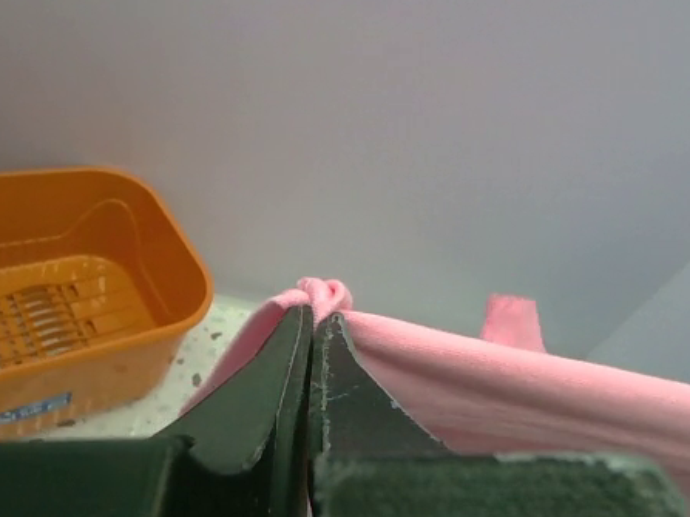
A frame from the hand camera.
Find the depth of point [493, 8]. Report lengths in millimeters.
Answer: 663 millimeters
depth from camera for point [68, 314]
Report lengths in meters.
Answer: 0.771 meters
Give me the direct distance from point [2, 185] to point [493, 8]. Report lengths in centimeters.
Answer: 60.6 centimeters
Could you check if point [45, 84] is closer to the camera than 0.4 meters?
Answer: nope
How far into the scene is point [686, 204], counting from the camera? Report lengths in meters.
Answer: 0.923 meters
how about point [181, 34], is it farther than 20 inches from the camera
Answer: yep
